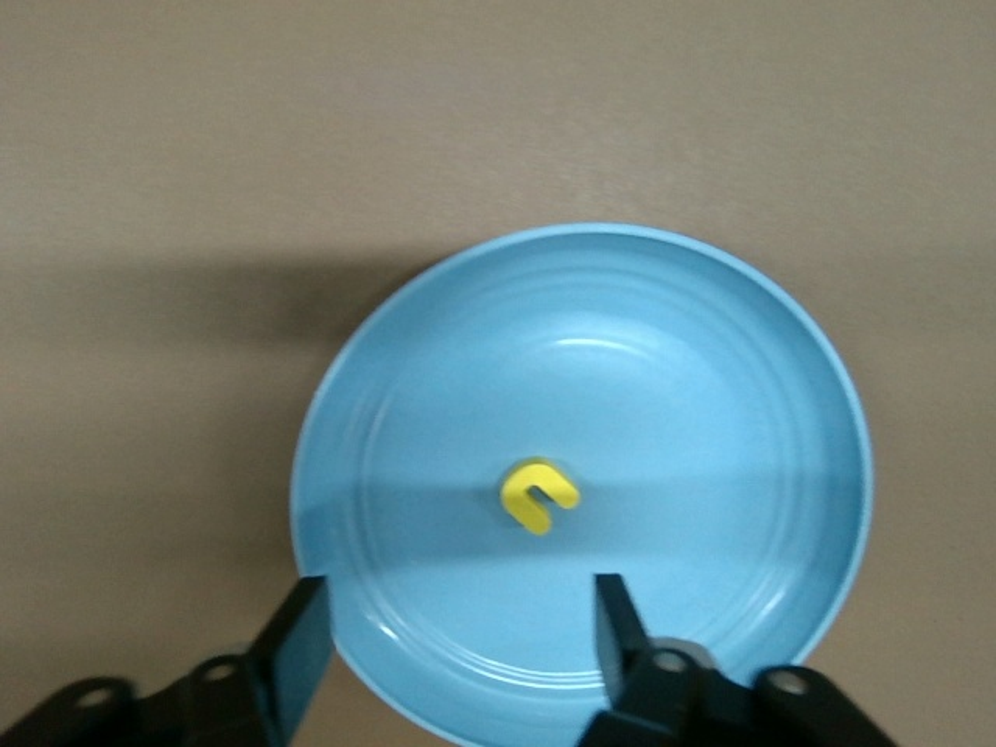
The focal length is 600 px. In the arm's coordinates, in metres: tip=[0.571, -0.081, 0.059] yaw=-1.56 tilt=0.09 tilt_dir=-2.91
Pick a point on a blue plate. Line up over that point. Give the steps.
Blue plate: pixel (624, 354)
Where the gripper would land: (466, 507)
Error right in the image ≈ 0.056 m
Error up in the image ≈ 0.055 m
Image right, in the arm's axes = (cos(yaw), sin(yaw)) = (cos(-1.56), sin(-1.56)) = (0.011, -1.000)
Image up, in the arm's axes = (-sin(yaw), cos(yaw)) = (1.000, 0.011)
Move = error right · image right + error up · image up = 0.056 · (0.011, -1.000) + 0.055 · (1.000, 0.011) = (0.056, -0.055) m
Goal = tip + move = (0.571, -0.081) + (0.056, -0.055) = (0.627, -0.136) m
Length of the move = √(0.056² + (-0.055)²) = 0.078 m
Already lined up (within 0.02 m)? 0.078 ≥ 0.02, so no
